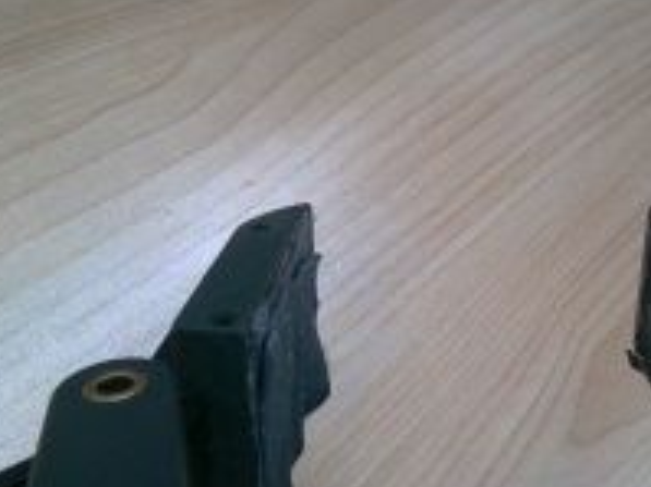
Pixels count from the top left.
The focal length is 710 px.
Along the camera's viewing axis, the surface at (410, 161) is 18 cm out.
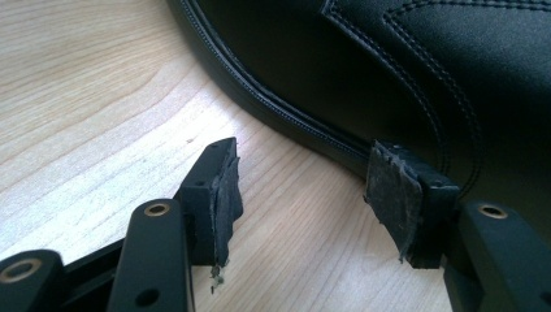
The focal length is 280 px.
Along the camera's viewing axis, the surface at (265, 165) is 13 cm out.
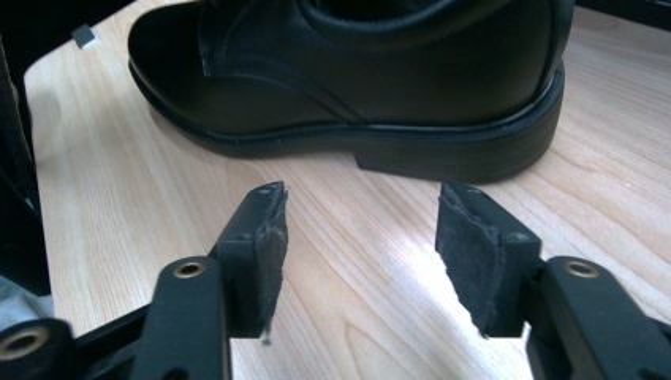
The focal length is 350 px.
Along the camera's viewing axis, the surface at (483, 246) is 7 cm out.
